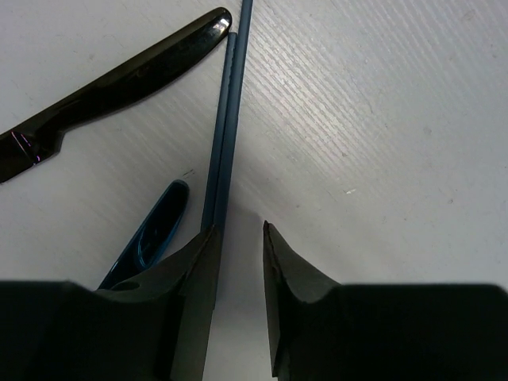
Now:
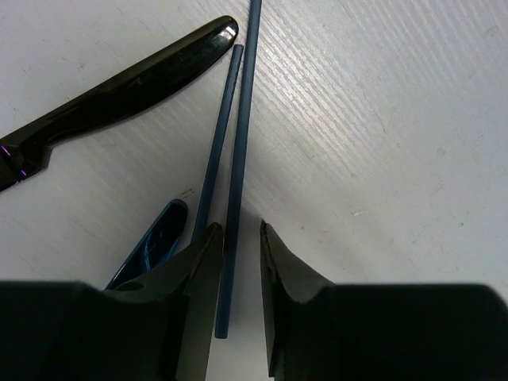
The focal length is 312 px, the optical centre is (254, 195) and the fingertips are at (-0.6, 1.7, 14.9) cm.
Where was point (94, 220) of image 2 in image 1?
[102, 200]
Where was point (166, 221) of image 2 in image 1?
[168, 200]
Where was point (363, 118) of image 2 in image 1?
[351, 100]
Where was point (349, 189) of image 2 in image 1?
[341, 168]
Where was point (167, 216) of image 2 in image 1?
[170, 195]
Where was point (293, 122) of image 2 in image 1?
[285, 105]
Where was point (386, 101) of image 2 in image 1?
[372, 83]
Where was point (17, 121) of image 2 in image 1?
[33, 108]
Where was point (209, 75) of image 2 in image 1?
[206, 62]
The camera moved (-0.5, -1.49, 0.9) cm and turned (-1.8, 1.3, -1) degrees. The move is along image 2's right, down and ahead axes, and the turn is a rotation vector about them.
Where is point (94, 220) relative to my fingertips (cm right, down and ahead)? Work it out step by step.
Match in image 1: (102, 200)
Lens distortion: small
Corrected for the turn = (102, 200) rotated by (1.8, -1.3, 1) degrees = (93, 187)
Parallax in y = 187 - 220 = -33 px
Pixels from centre = 187 - 195 = -8 px
Depth = (focal length × move down - pixels from centre × move ahead) / parallax = (312 × (-1.49) - (-8) × 0.9) / (-33) = (-464.88 - (-7.2)) / (-33) = -457.68 / (-33) = 13.9 cm
Right of the camera = (x - centre x) × depth / focal length = (94 - 254) × 13.9 / 312 = -7.1 cm
Down from the camera = (y - centre y) × depth / focal length = (220 - 195) × 13.9 / 312 = 1.1 cm
Offset = (right, down, depth) - fingertips = (-7.1, 1.1, 13.9) - (-0.6, 1.7, 14.9) = (-6.5, -0.6, -1.0) cm
Between the fingers? no
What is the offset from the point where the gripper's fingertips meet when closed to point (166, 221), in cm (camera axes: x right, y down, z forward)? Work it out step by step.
Match in image 1: (168, 200)
Lens distortion: small
Corrected for the turn = (168, 200) rotated by (1.8, -1.3, 1) degrees = (160, 189)
Parallax in y = 189 - 221 = -32 px
Pixels from centre = 189 - 195 = -6 px
Depth = (focal length × move down - pixels from centre × move ahead) / parallax = (312 × (-1.49) - (-6) × 0.9) / (-32) = (-464.88 - (-5.4)) / (-32) = -459.48 / (-32) = 14.4 cm
Right of the camera = (x - centre x) × depth / focal length = (166 - 254) × 14.4 / 312 = -4.1 cm
Down from the camera = (y - centre y) × depth / focal length = (221 - 195) × 14.4 / 312 = 1.2 cm
Offset = (right, down, depth) - fingertips = (-4.1, 1.2, 14.4) - (-0.6, 1.7, 14.9) = (-3.5, -0.5, -0.5) cm
Between the fingers? maybe
